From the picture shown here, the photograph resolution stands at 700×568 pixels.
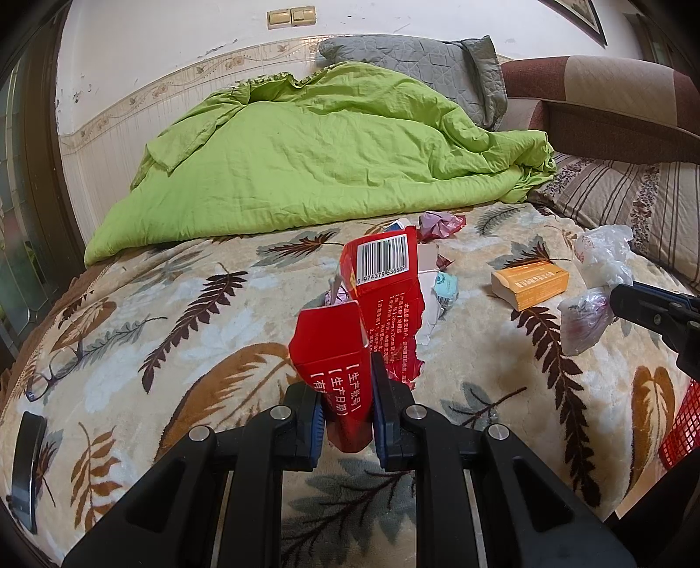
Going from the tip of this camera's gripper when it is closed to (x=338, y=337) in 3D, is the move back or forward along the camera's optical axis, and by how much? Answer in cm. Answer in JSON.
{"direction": "back", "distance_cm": 5.8}

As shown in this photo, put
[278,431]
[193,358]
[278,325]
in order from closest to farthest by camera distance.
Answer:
[278,431]
[193,358]
[278,325]

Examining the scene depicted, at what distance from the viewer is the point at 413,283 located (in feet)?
0.41

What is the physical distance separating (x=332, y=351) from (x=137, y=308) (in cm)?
39.4

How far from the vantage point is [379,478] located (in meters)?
0.13

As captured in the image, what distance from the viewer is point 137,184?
0.61 m

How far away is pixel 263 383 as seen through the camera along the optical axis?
199mm

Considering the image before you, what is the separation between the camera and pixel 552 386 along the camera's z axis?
157 millimetres

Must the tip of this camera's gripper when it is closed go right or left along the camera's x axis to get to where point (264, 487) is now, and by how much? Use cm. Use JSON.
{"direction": "left", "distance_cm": 1.9}

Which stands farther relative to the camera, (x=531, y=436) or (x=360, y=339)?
(x=531, y=436)

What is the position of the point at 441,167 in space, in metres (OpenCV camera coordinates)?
(0.230, -0.306, 0.590)

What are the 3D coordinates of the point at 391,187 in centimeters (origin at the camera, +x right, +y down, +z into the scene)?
(8.9, -21.4, 52.3)

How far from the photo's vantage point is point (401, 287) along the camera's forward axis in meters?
0.12

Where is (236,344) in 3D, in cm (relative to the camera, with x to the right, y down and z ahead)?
(-11.0, 5.2, 24.4)

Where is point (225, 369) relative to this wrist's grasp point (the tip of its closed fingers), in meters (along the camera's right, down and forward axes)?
(-0.108, 0.035, 0.083)

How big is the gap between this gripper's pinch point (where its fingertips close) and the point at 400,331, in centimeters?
3.0

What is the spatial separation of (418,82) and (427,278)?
0.78 metres

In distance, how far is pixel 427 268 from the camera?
5.23 inches

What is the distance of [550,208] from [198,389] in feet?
2.49

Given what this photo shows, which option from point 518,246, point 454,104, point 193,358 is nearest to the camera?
point 193,358

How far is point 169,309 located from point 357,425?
318mm

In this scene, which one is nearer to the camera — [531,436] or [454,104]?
[531,436]

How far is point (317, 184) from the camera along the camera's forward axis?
0.54 m

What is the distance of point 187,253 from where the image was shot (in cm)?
46.2

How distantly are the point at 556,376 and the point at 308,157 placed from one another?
0.59 metres

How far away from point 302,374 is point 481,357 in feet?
0.59

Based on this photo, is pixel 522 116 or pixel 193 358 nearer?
pixel 193 358
